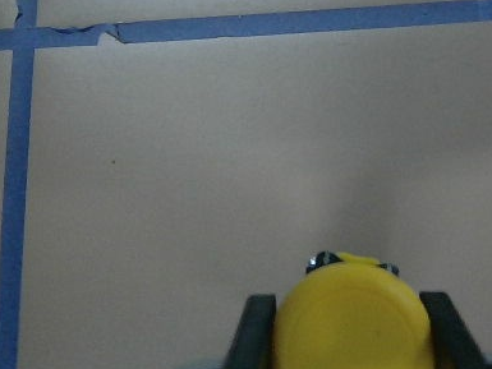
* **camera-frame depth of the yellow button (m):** 0.140
